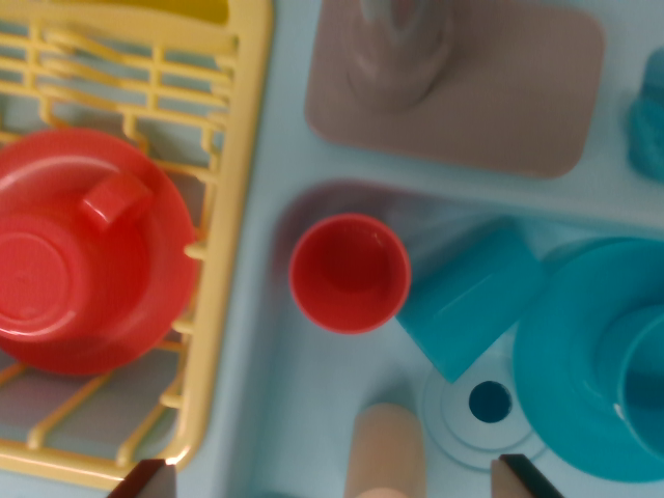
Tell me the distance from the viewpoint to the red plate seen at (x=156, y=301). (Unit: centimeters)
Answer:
25.5 cm
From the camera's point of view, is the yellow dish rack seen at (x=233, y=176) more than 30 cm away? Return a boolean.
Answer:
false
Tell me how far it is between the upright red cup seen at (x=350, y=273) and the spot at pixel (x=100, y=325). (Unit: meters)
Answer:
0.101 m
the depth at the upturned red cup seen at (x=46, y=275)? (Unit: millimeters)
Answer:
219 mm
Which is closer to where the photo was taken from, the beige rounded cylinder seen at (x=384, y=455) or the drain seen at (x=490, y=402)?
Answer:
the beige rounded cylinder
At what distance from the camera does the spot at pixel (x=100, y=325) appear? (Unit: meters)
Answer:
0.242 m
